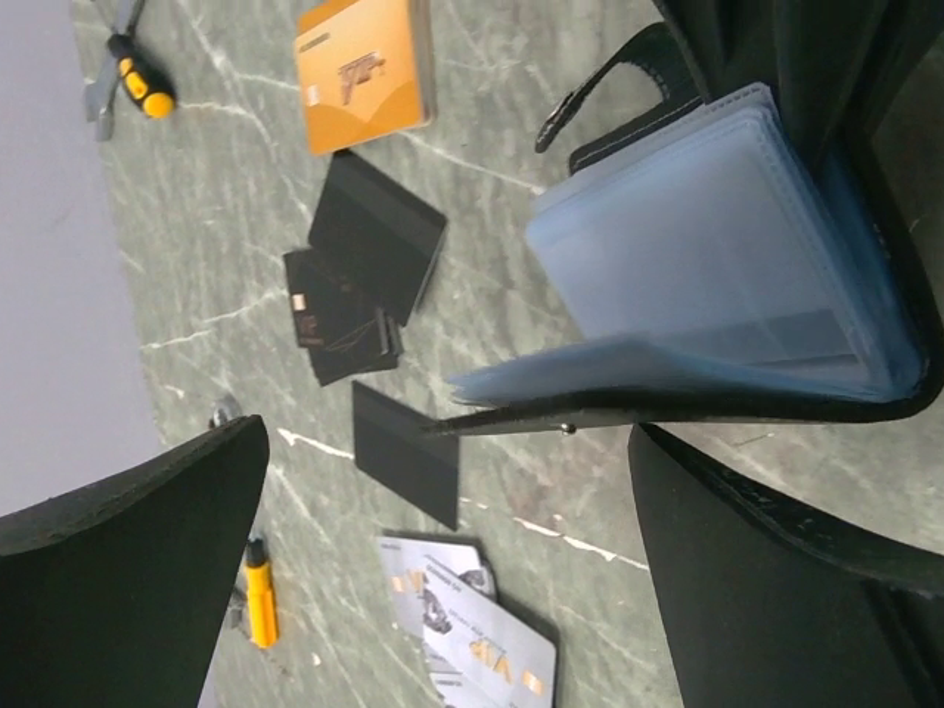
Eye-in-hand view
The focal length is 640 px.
The side offset from the fingertips to the silver VIP card at (502, 655) works out to 20 mm to the right.
The z-distance from the camera to the silver VIP card at (502, 655) is 288 mm.
The axial distance from the jaws to the black card at (375, 235) is 147 mm.
The arm's lateral step to align the jaws with the black card at (375, 235) is 40 mm to the left.
